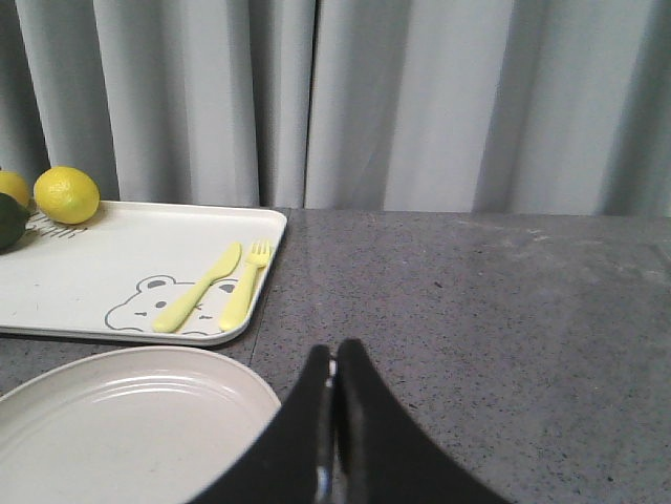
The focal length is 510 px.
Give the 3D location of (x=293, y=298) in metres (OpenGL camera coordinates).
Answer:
(-0.037, -0.056, -0.491)

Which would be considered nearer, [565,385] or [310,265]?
[565,385]

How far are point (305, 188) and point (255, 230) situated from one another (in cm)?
11.4

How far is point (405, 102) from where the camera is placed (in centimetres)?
66.7

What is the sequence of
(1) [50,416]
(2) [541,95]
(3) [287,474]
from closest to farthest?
(3) [287,474], (1) [50,416], (2) [541,95]

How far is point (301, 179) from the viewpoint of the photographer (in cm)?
68.9

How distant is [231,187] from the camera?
689 millimetres

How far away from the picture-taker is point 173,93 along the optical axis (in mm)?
668

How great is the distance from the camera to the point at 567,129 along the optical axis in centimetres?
67.0

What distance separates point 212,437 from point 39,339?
193 mm

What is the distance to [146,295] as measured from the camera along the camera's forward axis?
0.484 m

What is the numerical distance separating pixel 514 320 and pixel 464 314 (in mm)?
43

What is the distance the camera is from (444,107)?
654 mm

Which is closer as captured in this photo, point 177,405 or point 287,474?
point 287,474

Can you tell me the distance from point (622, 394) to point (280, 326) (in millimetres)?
272

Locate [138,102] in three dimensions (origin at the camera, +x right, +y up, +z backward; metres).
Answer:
(-0.242, 0.172, -0.652)

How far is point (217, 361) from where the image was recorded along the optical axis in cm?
37.2

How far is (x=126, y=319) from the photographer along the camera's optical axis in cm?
45.0

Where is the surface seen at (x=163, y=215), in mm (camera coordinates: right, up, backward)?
(-212, 30, -647)

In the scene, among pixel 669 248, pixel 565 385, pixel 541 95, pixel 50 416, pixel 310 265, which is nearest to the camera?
pixel 50 416

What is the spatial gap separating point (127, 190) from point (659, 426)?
2.090 ft

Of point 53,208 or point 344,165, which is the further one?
point 344,165

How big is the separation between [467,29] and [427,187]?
201mm
